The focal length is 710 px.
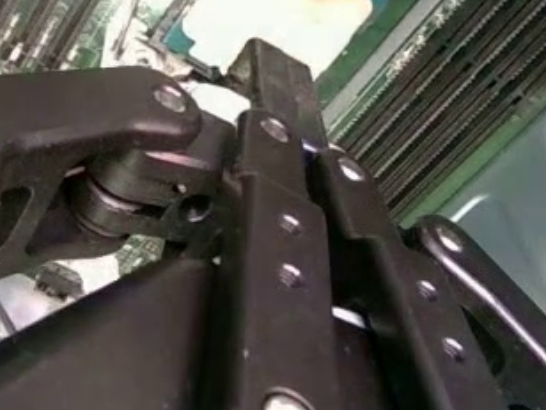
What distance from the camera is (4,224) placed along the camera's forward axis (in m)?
0.10

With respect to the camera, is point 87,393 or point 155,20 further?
point 155,20

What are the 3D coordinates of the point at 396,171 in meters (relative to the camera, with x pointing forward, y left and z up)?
(0.236, -0.040, 0.011)

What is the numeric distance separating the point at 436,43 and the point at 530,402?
0.416ft

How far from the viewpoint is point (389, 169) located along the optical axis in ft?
0.77

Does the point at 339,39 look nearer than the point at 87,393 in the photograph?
No

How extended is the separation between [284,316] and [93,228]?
0.146 feet

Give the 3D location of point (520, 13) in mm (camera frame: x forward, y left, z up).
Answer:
(202, -70, 55)

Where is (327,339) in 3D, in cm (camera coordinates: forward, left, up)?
(7.8, -0.6, -1.4)

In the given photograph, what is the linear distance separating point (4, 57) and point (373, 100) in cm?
11.2

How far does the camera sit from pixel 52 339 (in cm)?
6.7

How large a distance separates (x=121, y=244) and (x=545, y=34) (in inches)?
5.92

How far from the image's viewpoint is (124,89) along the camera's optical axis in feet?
0.35

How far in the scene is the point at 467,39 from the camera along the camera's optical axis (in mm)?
209

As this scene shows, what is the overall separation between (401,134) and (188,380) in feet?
0.55

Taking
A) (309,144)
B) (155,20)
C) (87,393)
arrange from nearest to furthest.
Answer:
(87,393), (309,144), (155,20)

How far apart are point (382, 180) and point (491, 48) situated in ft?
0.18

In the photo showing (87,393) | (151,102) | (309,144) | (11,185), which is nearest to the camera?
(87,393)

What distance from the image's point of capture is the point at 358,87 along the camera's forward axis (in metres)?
0.22

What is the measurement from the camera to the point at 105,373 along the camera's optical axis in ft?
0.22

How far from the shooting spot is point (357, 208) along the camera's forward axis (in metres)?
0.12

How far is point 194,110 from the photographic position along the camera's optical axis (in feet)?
0.37

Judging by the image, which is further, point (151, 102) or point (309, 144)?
point (309, 144)
